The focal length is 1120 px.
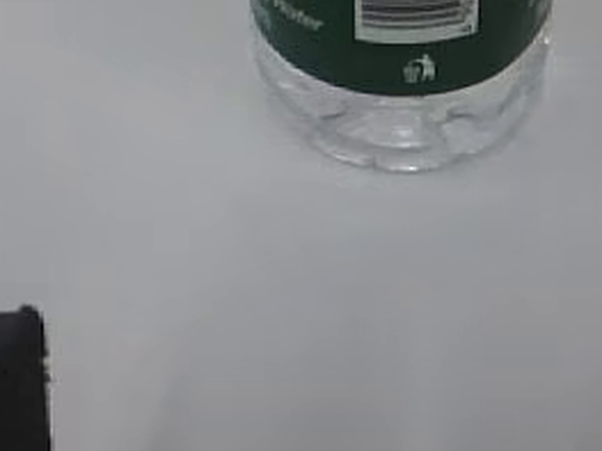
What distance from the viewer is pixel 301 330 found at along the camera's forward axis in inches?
7.95

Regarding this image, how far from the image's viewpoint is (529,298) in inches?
8.01

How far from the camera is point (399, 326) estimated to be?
0.201 meters

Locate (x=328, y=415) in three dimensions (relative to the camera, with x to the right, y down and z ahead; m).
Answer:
(0.005, 0.031, 0.191)

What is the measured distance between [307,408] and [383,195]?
4.8 cm

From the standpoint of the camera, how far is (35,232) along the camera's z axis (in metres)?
0.219

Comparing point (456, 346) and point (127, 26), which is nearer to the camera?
point (456, 346)

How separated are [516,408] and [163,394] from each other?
59mm

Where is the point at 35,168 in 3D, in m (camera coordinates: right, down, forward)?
(-0.053, -0.012, 0.229)

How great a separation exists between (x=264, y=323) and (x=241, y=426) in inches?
0.79

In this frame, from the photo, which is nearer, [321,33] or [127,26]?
[321,33]

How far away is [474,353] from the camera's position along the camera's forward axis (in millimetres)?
197

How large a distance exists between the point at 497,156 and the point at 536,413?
0.187ft

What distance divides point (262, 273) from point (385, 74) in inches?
1.72

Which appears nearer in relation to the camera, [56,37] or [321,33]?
[321,33]

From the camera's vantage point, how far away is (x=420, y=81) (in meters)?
0.200

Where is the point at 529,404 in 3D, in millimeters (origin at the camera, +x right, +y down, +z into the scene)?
(38, 30, 190)

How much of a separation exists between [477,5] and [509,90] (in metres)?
0.030

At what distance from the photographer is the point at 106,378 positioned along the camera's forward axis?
198 mm

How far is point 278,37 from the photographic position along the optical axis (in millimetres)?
205

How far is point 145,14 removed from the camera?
25.6cm
